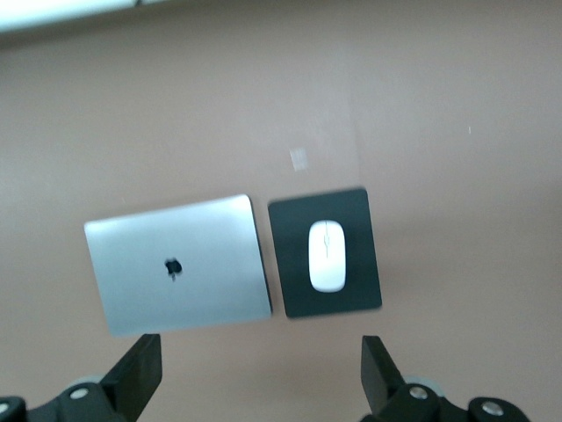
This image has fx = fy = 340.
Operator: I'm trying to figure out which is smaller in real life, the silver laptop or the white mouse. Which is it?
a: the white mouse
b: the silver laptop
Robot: a
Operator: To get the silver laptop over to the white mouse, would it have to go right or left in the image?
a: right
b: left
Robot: a
